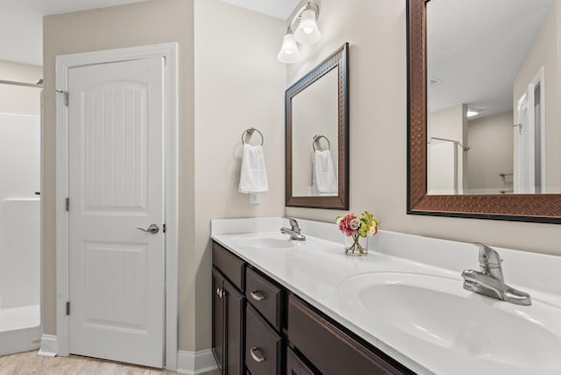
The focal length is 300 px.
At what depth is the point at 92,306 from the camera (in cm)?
196

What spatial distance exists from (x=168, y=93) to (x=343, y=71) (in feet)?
3.63

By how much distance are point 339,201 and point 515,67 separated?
0.92 metres

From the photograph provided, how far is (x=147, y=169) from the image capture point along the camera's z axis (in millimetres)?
1935

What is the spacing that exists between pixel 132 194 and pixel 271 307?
53.2 inches

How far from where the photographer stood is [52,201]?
2042 mm

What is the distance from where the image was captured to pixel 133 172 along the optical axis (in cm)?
194

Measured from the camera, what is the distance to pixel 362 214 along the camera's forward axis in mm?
1387

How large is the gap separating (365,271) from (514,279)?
406mm

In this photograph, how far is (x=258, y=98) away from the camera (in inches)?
84.7

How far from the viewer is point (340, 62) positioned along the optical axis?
1.61 m

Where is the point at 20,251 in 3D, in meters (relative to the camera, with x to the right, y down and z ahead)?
(-2.34, 0.58, 2.66)

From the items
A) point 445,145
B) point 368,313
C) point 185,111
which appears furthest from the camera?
point 185,111

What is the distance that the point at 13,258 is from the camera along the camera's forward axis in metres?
2.63

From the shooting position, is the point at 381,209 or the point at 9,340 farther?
the point at 9,340

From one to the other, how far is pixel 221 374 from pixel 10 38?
2.98 m

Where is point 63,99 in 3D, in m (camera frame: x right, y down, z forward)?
(-1.46, -0.59, 2.02)

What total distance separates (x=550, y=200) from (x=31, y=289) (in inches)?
142

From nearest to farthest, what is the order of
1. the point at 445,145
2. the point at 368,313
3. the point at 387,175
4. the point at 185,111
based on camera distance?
1. the point at 368,313
2. the point at 445,145
3. the point at 387,175
4. the point at 185,111

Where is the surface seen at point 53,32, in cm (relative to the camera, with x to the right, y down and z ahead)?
(-156, -106, 208)

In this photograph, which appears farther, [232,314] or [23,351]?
[23,351]

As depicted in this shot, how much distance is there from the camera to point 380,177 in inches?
54.3

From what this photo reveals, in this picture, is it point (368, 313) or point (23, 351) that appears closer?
point (368, 313)
